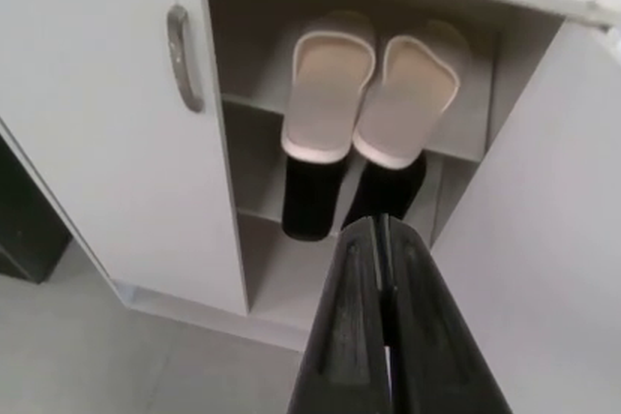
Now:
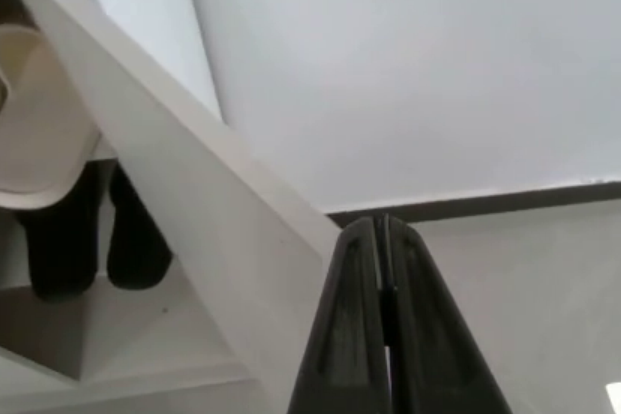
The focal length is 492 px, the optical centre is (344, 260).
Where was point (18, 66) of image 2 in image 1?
[394, 64]
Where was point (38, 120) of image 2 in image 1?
[399, 107]
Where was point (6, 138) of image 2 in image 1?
[375, 111]
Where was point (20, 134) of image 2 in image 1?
[385, 112]
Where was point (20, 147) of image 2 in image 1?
[384, 121]
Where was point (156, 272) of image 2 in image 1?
hidden
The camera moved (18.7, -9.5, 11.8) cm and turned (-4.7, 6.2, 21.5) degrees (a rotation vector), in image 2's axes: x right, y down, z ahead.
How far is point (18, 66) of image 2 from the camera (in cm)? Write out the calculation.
Match in image 1: (394, 64)
Lens distortion: small
Corrected for the turn = (394, 64) rotated by (4.7, -6.2, -21.5) degrees = (257, 21)
Parallax in x = 257 − 18 = 239 px
Pixels from centre = 257 − 344 = -87 px
Depth = (focal length × move right − pixels from centre × move ahead) ÷ parallax = (492 × 18.7 − (-87) × 11.8) ÷ 239 = (9200.4 − (-1026.6)) ÷ 239 = 10227 ÷ 239 = 42.8 cm
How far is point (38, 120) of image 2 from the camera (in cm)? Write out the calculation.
Match in image 1: (399, 107)
Lens distortion: small
Corrected for the turn = (399, 107) rotated by (4.7, -6.2, -21.5) degrees = (278, 62)
Parallax in x = 278 − 38 = 240 px
Pixels from centre = 278 − 344 = -66 px
Depth = (focal length × move right − pixels from centre × move ahead) ÷ parallax = (492 × 18.7 − (-66) × 11.8) ÷ 240 = (9200.4 − (-778.8)) ÷ 240 = 9979.2 ÷ 240 = 41.6 cm
